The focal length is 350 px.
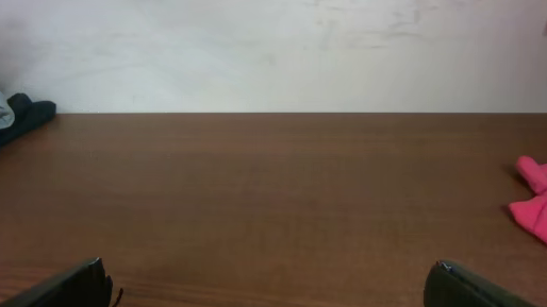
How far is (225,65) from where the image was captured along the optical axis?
0.594 meters

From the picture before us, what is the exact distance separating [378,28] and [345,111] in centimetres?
14.6

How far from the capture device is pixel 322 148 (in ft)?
1.657

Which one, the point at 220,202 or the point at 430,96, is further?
the point at 430,96

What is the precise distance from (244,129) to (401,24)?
0.296 metres

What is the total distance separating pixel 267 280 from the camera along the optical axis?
0.993 feet

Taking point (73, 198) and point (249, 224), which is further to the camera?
point (73, 198)

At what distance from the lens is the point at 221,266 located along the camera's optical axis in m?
0.319

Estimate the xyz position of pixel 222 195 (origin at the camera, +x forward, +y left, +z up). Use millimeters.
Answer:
(414, 61, -51)

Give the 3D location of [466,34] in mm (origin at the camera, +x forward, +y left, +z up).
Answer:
(529, -296, 183)

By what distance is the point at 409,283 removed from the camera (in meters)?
0.295

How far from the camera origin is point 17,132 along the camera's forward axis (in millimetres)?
585

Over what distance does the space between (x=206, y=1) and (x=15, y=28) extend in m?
0.362

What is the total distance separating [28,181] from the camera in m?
0.464

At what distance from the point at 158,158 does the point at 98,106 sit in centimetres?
25.9

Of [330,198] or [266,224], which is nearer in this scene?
[266,224]

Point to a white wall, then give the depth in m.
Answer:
(269, 23), 0.553 m

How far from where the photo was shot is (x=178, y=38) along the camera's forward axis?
0.580 m
